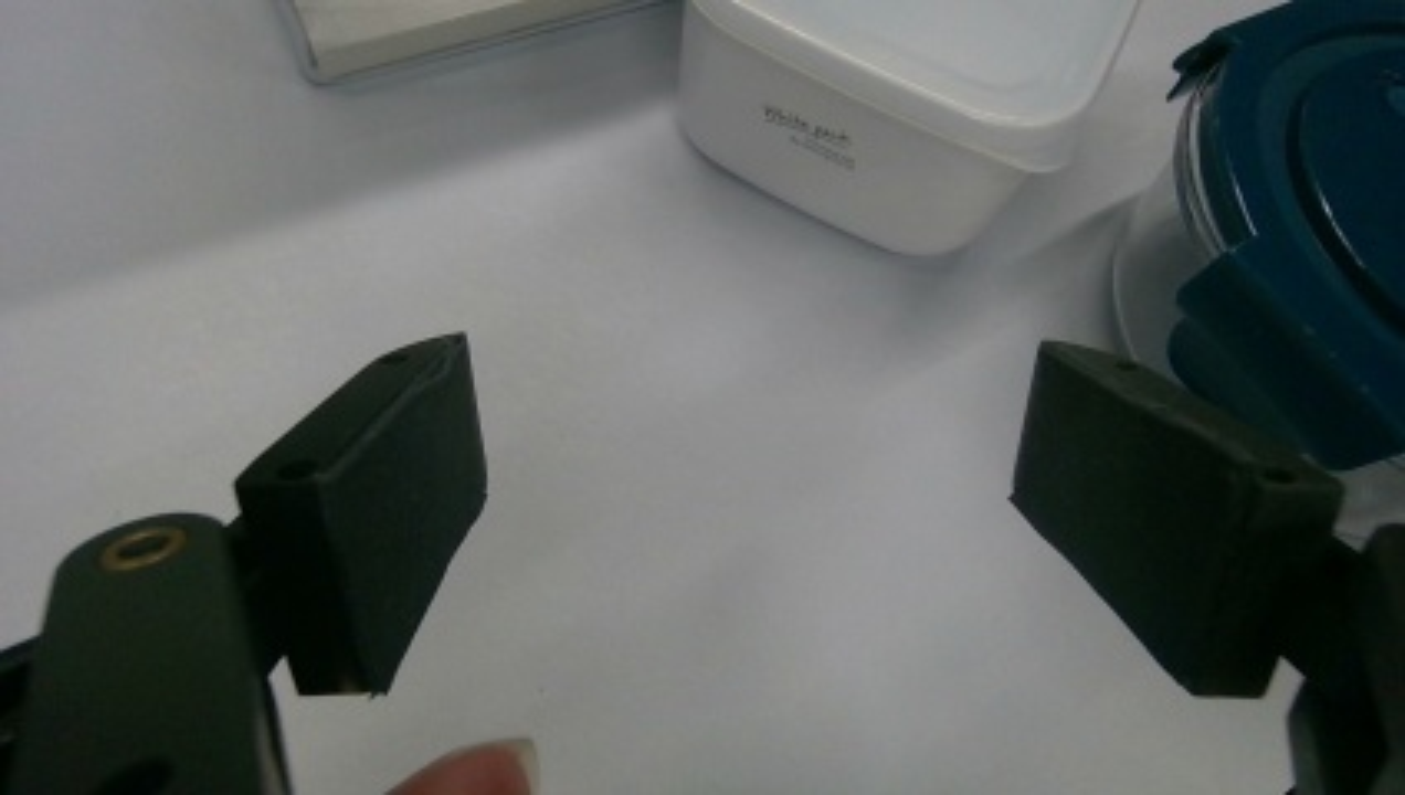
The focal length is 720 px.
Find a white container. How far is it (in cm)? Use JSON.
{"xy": [886, 107], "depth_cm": 17.2}
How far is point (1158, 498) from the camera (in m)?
0.082
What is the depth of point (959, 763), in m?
0.166
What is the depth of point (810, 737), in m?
0.164
